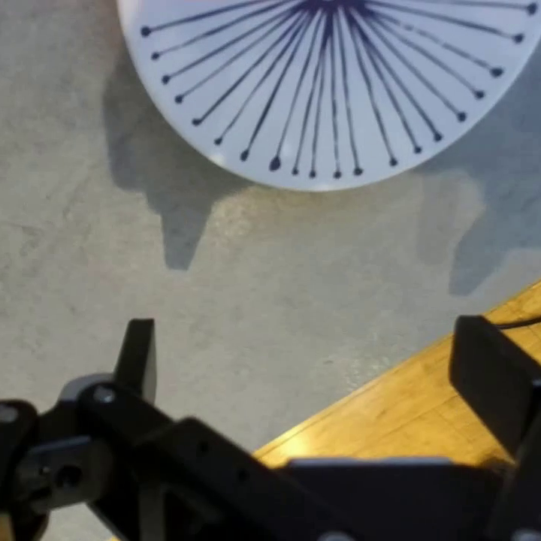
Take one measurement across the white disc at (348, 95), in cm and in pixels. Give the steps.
Actual size ≈ 9.0 cm
Endpoints: (149, 95), (502, 95)
Size in the image = 502 - 149 = 353 px
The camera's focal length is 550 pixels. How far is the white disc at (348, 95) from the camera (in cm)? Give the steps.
Depth = focal length × actual size / size in the image = 550 × 9.0 / 353 = 14.0 cm
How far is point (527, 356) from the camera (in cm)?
13.2
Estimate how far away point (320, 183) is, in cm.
15.8
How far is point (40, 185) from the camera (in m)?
0.173
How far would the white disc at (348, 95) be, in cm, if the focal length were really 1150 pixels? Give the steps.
Depth = focal length × actual size / size in the image = 1150 × 9.0 / 353 = 29.3 cm
